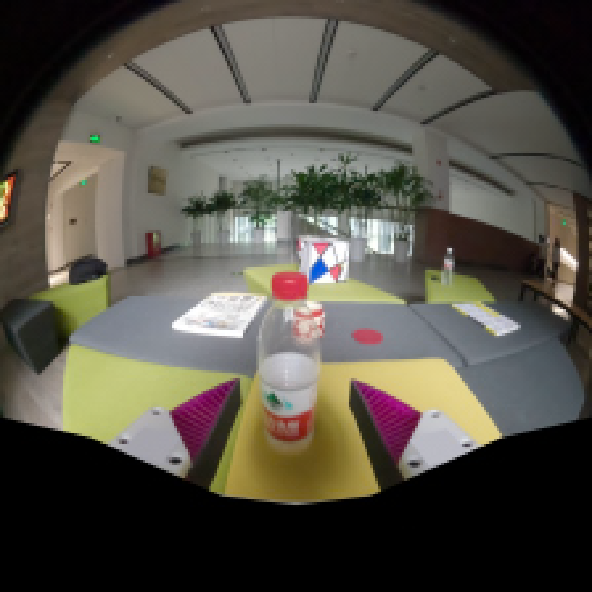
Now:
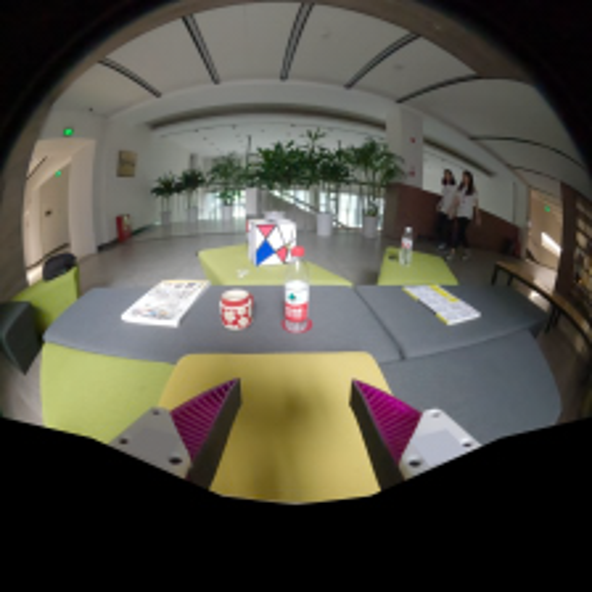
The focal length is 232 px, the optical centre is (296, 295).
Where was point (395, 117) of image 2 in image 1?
[420, 140]
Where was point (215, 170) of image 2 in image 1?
[246, 193]
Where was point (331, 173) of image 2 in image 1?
[364, 197]
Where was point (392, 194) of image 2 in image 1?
[422, 218]
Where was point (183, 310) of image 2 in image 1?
[246, 321]
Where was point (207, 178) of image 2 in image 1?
[238, 200]
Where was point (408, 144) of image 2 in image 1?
[434, 166]
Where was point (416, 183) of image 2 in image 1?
[444, 207]
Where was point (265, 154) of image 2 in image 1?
[299, 178]
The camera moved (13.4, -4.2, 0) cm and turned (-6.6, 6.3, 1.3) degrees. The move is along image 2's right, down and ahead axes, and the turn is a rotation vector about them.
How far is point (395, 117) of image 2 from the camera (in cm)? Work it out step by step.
In image 1: (420, 140)
Lens distortion: too large to triangulate
Depth ≈ 335.2 cm
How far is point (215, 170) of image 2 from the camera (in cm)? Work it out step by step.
In image 1: (246, 193)
Lens distortion: too large to triangulate
Depth ≈ 525.6 cm
